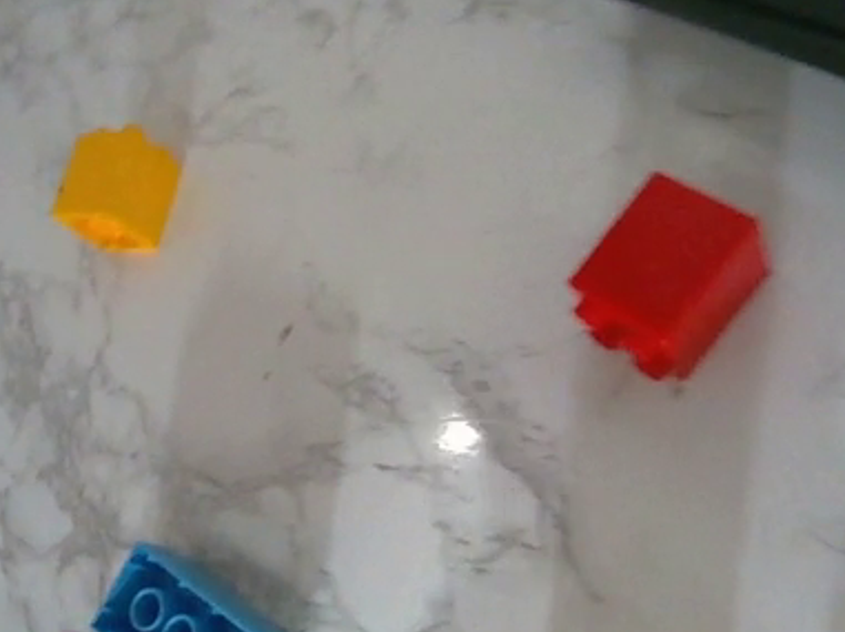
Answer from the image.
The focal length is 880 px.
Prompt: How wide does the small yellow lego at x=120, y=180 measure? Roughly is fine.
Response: approx. 4 centimeters

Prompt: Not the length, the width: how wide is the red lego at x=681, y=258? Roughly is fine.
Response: approx. 4 centimeters

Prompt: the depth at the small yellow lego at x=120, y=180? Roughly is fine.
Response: approx. 34 centimeters

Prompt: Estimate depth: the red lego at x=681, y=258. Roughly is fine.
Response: approx. 22 centimeters

